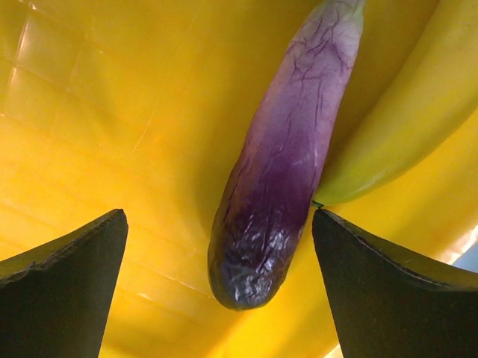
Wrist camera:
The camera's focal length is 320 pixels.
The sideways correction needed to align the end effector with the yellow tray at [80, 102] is 69 mm to the left.
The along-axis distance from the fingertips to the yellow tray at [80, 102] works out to 49 mm.
